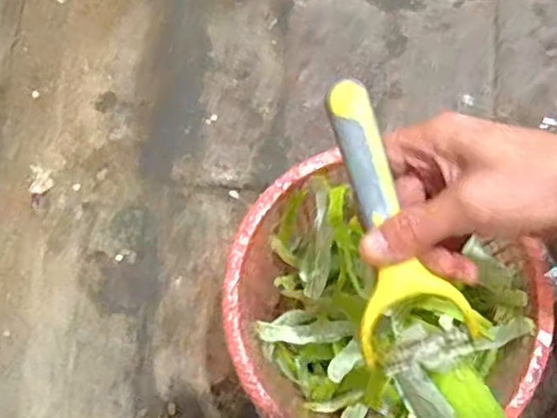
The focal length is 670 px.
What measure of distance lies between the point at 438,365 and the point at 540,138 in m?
0.119

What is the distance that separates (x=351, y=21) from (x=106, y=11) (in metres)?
0.262

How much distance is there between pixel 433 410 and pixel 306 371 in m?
0.217

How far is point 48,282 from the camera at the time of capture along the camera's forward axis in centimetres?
67.1

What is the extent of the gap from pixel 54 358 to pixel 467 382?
0.456m

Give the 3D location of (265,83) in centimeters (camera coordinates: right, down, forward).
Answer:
(-1.4, -13.1, 69.3)

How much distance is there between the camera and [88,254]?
647 mm

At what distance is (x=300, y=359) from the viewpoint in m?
0.526

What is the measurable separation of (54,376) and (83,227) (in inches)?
5.64

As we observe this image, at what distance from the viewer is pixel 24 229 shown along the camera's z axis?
67.5cm

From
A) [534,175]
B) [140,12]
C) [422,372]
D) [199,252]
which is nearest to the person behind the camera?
[534,175]

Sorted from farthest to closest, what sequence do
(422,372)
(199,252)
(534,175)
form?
(199,252) > (422,372) > (534,175)

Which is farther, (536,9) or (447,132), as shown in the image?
(536,9)

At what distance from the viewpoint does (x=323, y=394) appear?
497mm

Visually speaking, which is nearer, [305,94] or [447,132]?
[447,132]

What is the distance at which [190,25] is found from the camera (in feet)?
2.355

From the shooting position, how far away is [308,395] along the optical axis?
49.9 cm

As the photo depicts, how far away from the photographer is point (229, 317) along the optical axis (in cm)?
45.0

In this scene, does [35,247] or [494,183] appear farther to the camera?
[35,247]

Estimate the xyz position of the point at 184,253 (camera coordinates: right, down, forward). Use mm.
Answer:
(-91, 44, 654)

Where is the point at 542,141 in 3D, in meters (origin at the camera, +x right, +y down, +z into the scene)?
(0.120, -0.031, 0.298)

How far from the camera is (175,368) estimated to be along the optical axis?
2.078 ft
